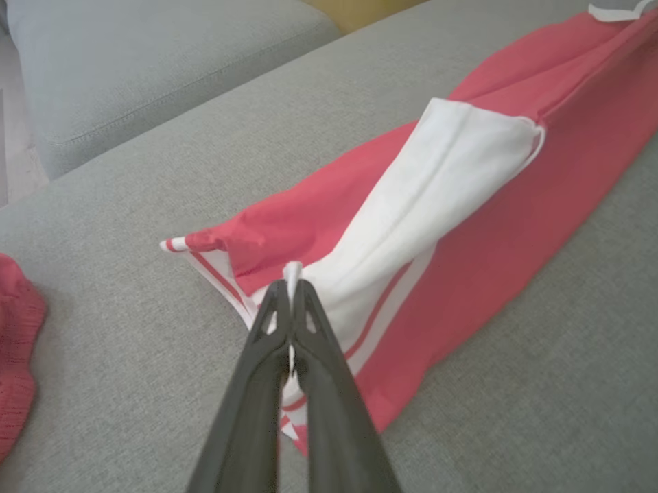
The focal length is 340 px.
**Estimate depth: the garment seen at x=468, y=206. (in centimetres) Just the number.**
14.2

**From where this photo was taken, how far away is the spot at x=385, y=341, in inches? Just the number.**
6.4

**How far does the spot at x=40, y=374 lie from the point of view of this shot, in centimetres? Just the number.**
17.4

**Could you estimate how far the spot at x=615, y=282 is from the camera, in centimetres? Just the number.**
19.8

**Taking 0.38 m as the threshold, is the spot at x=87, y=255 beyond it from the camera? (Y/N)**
N

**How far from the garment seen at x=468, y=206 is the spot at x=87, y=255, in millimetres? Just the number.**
252

